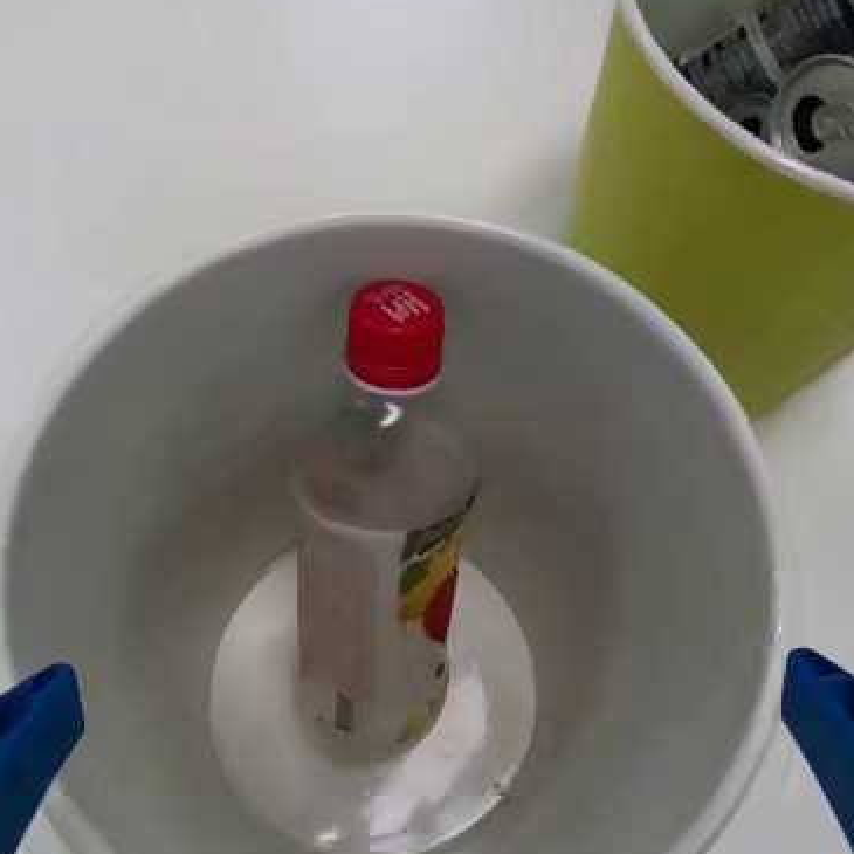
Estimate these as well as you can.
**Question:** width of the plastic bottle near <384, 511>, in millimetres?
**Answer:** 57 mm

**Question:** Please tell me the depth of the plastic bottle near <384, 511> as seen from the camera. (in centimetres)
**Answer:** 31.4 cm

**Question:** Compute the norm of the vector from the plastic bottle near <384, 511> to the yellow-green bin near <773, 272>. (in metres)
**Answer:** 0.177 m

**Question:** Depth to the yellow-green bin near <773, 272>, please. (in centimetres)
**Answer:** 35.4 cm

